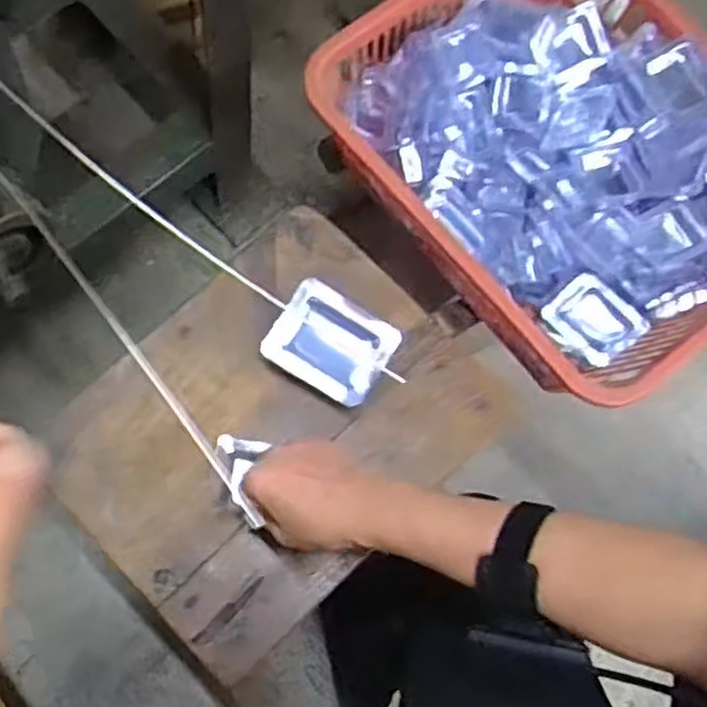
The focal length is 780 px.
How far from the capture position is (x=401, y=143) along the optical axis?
0.907 m

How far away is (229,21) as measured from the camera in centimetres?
95.4

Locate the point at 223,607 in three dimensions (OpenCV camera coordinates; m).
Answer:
(-0.100, 0.194, 0.574)

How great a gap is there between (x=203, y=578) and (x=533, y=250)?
563 millimetres

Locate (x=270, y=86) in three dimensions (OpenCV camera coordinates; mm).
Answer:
(-139, -428, 1304)

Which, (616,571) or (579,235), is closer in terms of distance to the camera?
(616,571)

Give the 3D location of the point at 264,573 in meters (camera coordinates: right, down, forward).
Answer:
(-0.069, 0.171, 0.587)

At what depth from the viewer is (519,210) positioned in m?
0.944

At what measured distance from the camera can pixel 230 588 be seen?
0.579 m

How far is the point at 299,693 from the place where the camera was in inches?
39.12

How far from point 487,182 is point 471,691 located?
0.607m

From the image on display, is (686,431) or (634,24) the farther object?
(686,431)

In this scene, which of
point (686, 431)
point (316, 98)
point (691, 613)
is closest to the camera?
point (691, 613)

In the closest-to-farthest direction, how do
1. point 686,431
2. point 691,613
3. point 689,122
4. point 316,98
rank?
point 691,613 → point 316,98 → point 689,122 → point 686,431

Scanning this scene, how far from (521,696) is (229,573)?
22.6cm

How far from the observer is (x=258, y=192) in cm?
116.0

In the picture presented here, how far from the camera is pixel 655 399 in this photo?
4.069 feet

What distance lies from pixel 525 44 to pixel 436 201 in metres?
0.196

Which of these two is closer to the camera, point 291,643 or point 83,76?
point 291,643

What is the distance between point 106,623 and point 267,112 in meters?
0.844

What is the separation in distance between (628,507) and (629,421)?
0.133 metres

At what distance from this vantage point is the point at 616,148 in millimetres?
972

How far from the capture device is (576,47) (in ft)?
3.165
